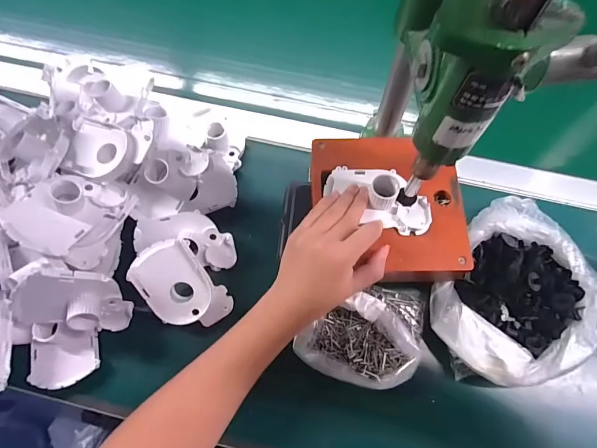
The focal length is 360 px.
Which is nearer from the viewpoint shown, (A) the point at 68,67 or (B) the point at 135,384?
(B) the point at 135,384

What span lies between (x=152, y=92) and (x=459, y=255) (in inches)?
15.89

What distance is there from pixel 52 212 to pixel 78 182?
0.129 feet

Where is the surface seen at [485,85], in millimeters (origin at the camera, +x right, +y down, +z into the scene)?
(103, -76, 202)

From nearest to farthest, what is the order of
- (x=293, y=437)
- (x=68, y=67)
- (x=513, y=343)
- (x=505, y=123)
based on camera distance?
1. (x=513, y=343)
2. (x=293, y=437)
3. (x=68, y=67)
4. (x=505, y=123)

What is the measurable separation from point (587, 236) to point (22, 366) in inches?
24.55

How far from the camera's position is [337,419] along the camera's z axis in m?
0.405

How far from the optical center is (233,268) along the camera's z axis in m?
0.410

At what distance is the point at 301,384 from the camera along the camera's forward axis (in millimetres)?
421

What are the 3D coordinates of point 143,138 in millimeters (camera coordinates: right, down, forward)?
(-158, -87, 376)

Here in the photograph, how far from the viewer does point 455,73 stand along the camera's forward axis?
0.216 m

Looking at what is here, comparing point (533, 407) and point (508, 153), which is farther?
point (508, 153)

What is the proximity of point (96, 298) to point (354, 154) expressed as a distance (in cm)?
29.6

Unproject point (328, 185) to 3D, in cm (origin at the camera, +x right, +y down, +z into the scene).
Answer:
(3.1, -3.9, 36.9)

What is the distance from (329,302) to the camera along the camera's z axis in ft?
1.040

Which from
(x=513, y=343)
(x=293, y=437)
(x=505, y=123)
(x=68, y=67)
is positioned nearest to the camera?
(x=513, y=343)

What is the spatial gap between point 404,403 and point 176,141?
16.29 inches

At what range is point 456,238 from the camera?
0.350 meters

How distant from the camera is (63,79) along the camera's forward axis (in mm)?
460

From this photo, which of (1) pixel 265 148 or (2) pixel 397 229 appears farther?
(1) pixel 265 148

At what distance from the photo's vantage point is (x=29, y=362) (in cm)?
35.9

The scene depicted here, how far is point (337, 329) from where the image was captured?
0.377m

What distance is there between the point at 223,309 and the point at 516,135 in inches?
38.59
